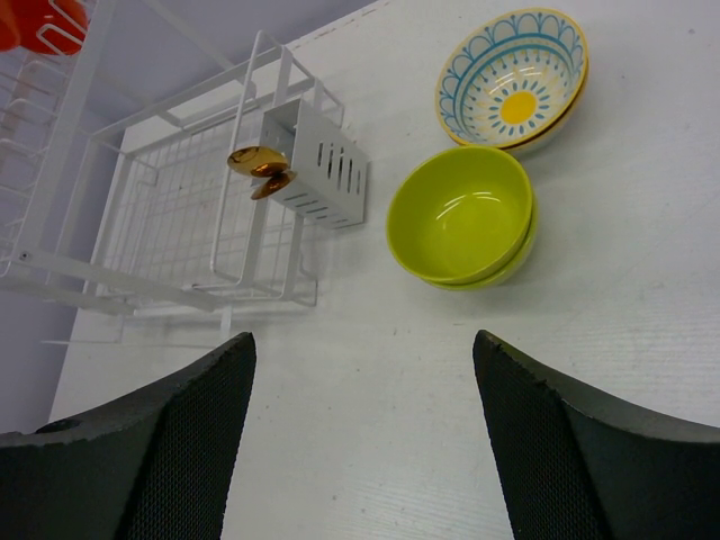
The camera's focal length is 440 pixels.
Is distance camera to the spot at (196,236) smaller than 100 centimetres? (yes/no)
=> Yes.
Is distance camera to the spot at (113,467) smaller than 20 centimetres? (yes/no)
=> Yes.
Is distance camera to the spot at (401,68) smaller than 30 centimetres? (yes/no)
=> No.
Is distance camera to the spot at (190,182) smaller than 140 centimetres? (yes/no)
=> Yes.
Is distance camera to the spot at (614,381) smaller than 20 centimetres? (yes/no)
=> No.
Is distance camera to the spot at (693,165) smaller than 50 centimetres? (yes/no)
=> Yes.
